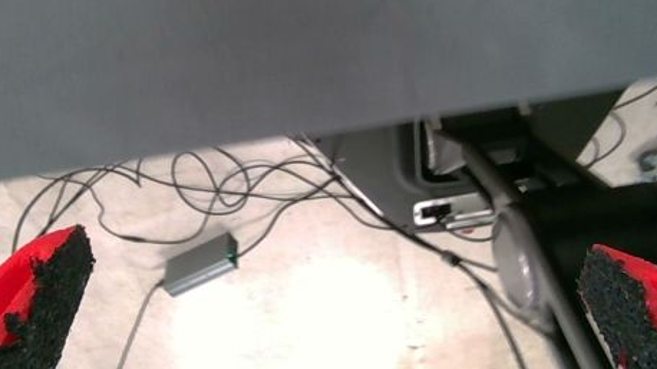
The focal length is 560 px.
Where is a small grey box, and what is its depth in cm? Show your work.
Location: (214, 257)
Edge pixels: (164, 281), (237, 247)
Apparent size = √((237 − 164)² + (281 − 247)²) = 81 px
True size ≈ 21.8 cm
Distance = focal length × true size / apparent size = 560 × 21.8 / 81 = 150.7 cm
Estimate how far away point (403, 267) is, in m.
1.602
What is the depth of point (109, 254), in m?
1.520
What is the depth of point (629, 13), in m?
0.262
